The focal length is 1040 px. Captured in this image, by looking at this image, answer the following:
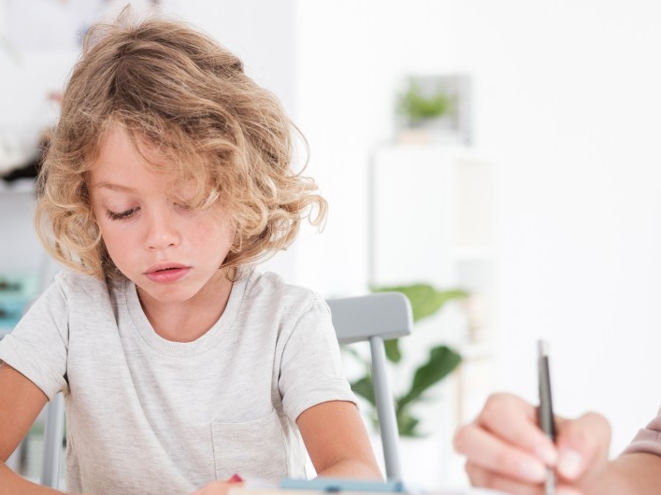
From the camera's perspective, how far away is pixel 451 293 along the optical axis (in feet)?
10.9

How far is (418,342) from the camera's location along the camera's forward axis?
426 centimetres

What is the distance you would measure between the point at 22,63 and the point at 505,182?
91.9 inches

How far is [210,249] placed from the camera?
1170 millimetres

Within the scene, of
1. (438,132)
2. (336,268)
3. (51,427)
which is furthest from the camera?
(438,132)

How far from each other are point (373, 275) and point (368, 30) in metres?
0.97

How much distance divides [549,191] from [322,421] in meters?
3.91

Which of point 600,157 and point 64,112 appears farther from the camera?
point 600,157

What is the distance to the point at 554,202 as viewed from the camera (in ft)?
16.0

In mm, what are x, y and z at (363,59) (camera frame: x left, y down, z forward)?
(-127, -731, 4031)

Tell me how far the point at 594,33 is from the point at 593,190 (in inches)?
28.9

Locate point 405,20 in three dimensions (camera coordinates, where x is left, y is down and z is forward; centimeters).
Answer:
(-33, -99, 451)

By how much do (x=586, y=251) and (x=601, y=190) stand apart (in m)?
0.29

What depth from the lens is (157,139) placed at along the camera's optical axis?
117 cm

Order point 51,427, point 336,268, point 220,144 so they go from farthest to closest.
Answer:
point 336,268, point 51,427, point 220,144

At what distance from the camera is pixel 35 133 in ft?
11.9

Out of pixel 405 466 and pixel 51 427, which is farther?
pixel 405 466

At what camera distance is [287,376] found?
4.05 ft

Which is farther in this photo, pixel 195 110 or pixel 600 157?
pixel 600 157

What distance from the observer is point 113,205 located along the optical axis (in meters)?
1.18

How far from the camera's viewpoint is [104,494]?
1.28m

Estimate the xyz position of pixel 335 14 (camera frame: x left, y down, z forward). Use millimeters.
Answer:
(-17, -827, 3683)

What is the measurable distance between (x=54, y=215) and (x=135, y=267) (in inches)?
6.7
